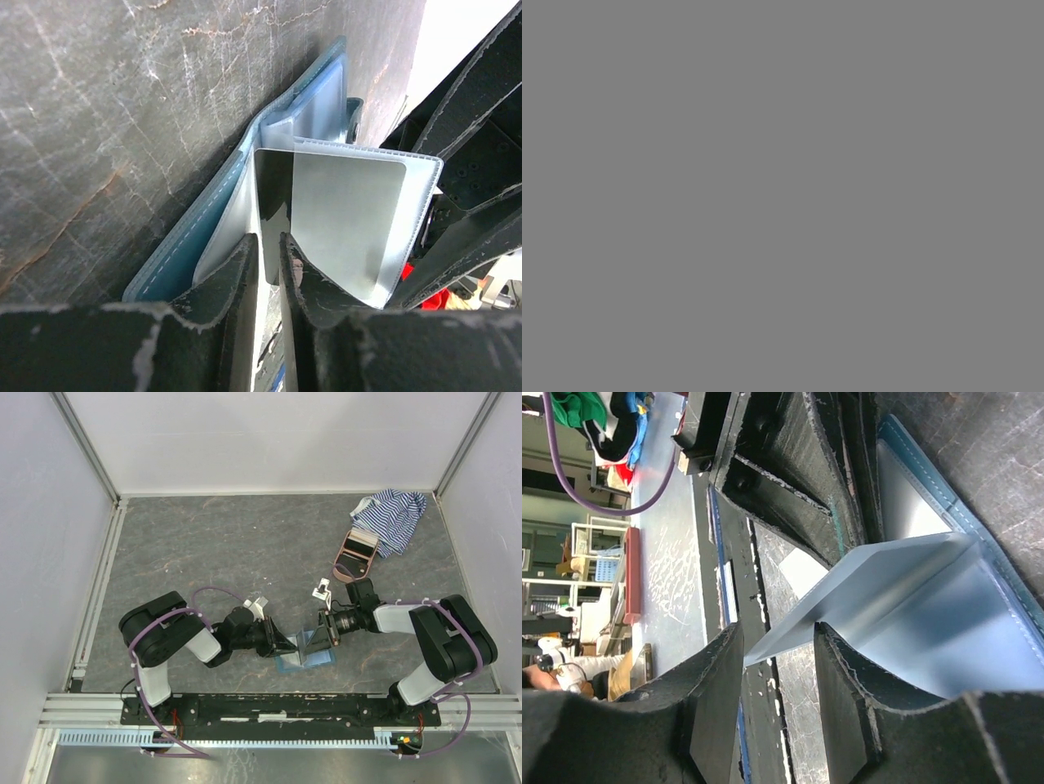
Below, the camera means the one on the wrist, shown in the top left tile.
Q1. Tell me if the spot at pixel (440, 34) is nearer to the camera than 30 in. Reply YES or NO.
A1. YES

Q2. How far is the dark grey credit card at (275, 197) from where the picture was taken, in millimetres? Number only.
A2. 136

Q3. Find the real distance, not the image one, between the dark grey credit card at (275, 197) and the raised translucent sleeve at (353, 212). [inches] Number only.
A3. 1.2

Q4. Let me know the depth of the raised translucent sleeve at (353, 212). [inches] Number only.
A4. 5.2

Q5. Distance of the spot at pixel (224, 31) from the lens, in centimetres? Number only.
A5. 10.1

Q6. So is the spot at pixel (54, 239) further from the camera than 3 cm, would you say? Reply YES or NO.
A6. YES

